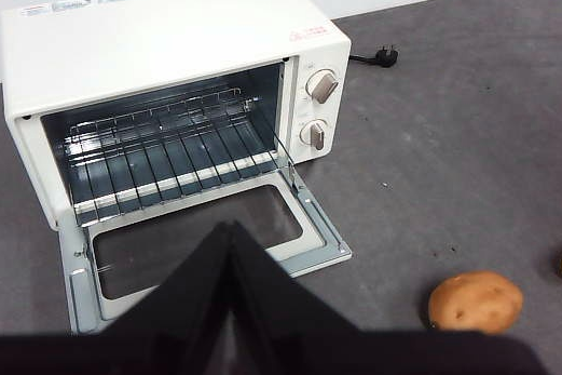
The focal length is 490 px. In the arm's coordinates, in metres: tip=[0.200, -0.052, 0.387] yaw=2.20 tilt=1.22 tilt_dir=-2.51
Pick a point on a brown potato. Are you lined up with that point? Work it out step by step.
Brown potato: at (476, 302)
Going straight down, the gripper lands: below the image
Offset right in the image ≈ 0.229 m
Offset up in the image ≈ 0.178 m
Image right, in the arm's axes = (cos(yaw), sin(yaw)) = (cos(2.20), sin(2.20)) = (-0.589, 0.808)
Image up, in the arm's axes = (-sin(yaw), cos(yaw)) = (-0.808, -0.589)
Move = offset right × image right + offset up × image up = 0.229 × (-0.589, 0.808) + 0.178 × (-0.808, -0.589) = (-0.279, 0.080) m
New position = tip + move = (0.200, -0.052) + (-0.279, 0.080) = (-0.079, 0.028) m
Distance to move = √((-0.279)² + 0.080²) = 0.290 m
Lined up (within 0.02 m)? 0.290 ≥ 0.02, so no
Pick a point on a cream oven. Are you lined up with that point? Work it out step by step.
Cream oven: at (166, 85)
Going straight down, the gripper lands: below the image
Offset right in the image ≈ -0.063 m
Offset up in the image ≈ 0.329 m
Image right, in the arm's axes = (cos(yaw), sin(yaw)) = (cos(2.20), sin(2.20)) = (-0.589, 0.808)
Image up, in the arm's axes = (-sin(yaw), cos(yaw)) = (-0.808, -0.589)
Move = offset right × image right + offset up × image up = -0.063 × (-0.589, 0.808) + 0.329 × (-0.808, -0.589) = (-0.229, -0.245) m
New position = tip + move = (0.200, -0.052) + (-0.229, -0.245) = (-0.029, -0.297) m
Distance to move = √((-0.229)² + (-0.245)²) = 0.335 m
Lined up (within 0.02 m)? 0.335 ≥ 0.02, so no
